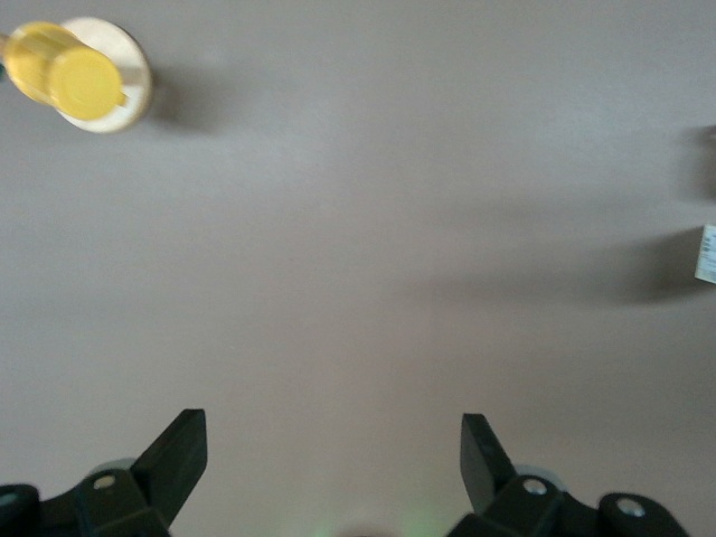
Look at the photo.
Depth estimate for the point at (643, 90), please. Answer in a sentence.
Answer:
It's about 517 mm away.
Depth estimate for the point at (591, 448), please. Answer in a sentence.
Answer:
It's about 628 mm away.
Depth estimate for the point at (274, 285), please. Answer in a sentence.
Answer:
It's about 589 mm away.
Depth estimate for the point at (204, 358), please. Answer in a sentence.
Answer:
It's about 617 mm away.
